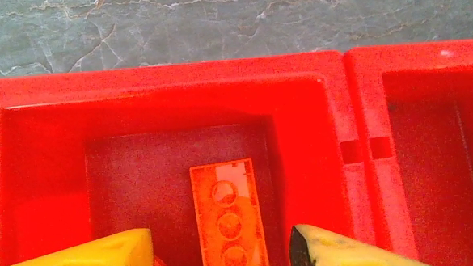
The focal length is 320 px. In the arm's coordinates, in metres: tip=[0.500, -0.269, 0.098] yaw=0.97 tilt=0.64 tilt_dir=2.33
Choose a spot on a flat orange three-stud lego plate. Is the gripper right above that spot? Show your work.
Flat orange three-stud lego plate: pixel (230, 228)
Spot straight below the gripper: (200, 219)
Error right in the image ~ 0.014 m
Error up in the image ~ -0.005 m
Image right, in the arm's axes = (cos(yaw), sin(yaw)) = (cos(0.97), sin(0.97)) = (0.565, 0.825)
Image up, in the arm's axes = (-sin(yaw), cos(yaw)) = (-0.825, 0.565)
Move = error right * image right + error up * image up = 0.014 * (0.565, 0.825) + (-0.005) * (-0.825, 0.565) = (0.012, 0.009) m
New position = tip + move = (0.500, -0.269) + (0.012, 0.009) = (0.512, -0.260) m
Length of the move = sqrt(0.012**2 + 0.009**2) = 0.015 m
Lined up (within 0.02 m)? 0.015 < 0.02, so yes
